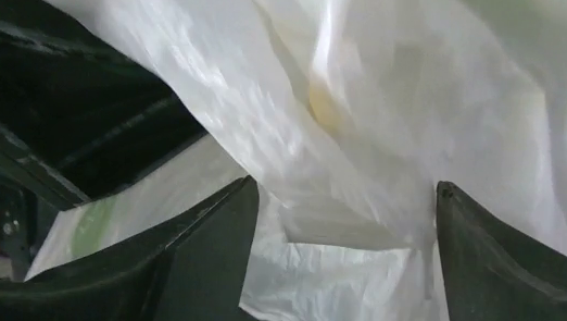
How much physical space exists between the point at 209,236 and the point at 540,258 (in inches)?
2.67

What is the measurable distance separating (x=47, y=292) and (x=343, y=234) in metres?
0.091

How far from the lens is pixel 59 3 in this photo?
12.1cm

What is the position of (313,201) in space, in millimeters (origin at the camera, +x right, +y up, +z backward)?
(9, -12, -134)

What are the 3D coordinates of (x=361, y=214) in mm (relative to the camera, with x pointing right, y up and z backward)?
(23, -16, -136)

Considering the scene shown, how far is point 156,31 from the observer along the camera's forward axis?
12.1cm

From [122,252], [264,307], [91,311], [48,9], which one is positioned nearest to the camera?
[91,311]

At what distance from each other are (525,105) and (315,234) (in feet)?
0.260

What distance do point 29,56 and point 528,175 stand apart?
15.2cm

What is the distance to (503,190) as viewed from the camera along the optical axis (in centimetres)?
15.1

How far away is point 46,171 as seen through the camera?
147 millimetres

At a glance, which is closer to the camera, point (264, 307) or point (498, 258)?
point (498, 258)

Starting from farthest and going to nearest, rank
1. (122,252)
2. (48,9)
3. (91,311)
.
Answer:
1. (48,9)
2. (122,252)
3. (91,311)

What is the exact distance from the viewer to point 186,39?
12.0 centimetres

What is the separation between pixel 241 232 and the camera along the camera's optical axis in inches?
5.23

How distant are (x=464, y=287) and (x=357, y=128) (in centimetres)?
5.1

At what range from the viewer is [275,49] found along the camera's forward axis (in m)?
0.120

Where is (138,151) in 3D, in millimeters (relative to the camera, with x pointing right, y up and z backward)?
(-47, 3, -165)

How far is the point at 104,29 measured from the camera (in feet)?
0.410

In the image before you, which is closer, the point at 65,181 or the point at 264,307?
the point at 65,181

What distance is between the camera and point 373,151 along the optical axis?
134 millimetres

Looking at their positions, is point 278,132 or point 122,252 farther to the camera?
point 278,132

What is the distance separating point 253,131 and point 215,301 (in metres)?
0.043
